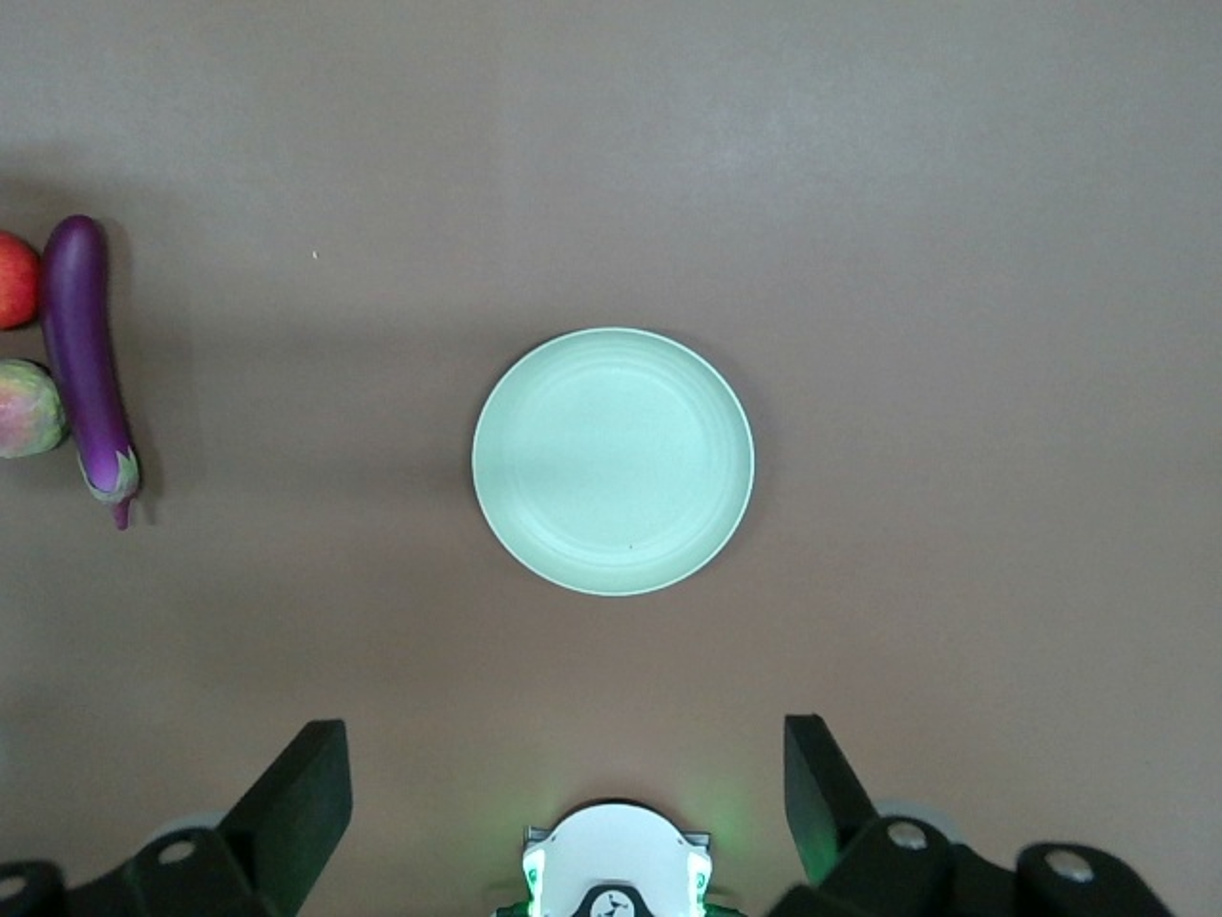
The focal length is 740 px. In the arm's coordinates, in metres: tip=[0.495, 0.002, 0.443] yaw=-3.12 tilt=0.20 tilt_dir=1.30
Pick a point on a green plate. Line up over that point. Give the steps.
Green plate: pixel (613, 457)
Going straight down, the gripper lands at: (627, 370)
Offset right in the picture: about -0.012 m
Offset up in the picture: about -0.073 m
Picture right, in the arm's axes = (cos(yaw), sin(yaw)) = (cos(-3.12), sin(-3.12)) = (-1.000, -0.022)
Picture up, in the arm's axes = (-sin(yaw), cos(yaw)) = (0.022, -1.000)
Move = offset right * picture right + offset up * picture up = -0.012 * (-1.000, -0.022) + (-0.073) * (0.022, -1.000) = (0.010, 0.073) m
New position = tip + move = (0.495, 0.002) + (0.010, 0.073) = (0.505, 0.075) m
Distance to move = sqrt(0.010^2 + 0.073^2) = 0.074 m
Lined up already (within 0.02 m)? 0.074 >= 0.02, so no
